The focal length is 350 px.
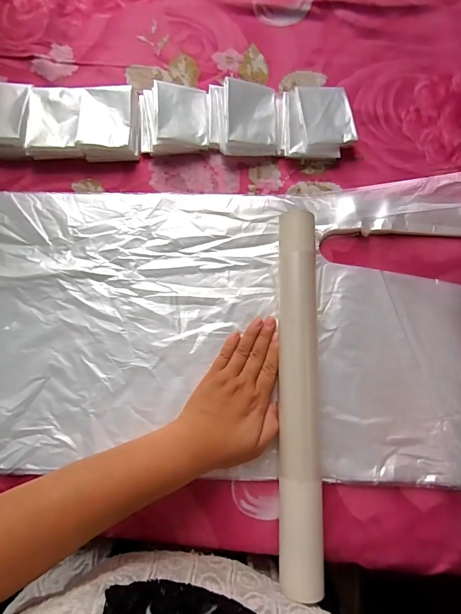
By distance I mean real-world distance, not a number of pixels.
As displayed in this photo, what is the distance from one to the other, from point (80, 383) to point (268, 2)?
55.4 cm

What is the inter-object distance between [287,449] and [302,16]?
1.801ft

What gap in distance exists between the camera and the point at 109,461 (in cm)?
29.2

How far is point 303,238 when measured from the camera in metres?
0.38

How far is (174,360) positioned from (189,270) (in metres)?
0.10

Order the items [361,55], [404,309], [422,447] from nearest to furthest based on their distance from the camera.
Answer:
[422,447] < [404,309] < [361,55]

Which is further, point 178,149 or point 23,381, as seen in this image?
point 178,149

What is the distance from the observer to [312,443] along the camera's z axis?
33.5 cm

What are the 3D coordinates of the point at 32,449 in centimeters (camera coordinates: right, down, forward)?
(-20.3, 14.6, 36.2)

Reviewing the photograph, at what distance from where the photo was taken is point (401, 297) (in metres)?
0.39

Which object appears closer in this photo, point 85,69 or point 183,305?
point 183,305

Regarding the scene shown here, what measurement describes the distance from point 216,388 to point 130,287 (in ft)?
0.49

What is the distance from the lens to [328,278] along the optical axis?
1.311 ft

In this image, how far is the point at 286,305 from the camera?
0.37 meters

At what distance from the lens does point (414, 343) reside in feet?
1.26

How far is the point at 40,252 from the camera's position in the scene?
0.41 meters

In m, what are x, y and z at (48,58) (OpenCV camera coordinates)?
(-0.244, -0.333, 0.471)

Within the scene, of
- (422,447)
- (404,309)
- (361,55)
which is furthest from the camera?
(361,55)

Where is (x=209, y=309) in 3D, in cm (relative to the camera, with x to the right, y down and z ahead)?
(-2.3, 0.3, 39.3)

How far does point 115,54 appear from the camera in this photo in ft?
1.57

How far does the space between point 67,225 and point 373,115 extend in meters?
0.40

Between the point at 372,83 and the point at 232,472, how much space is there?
0.50 meters
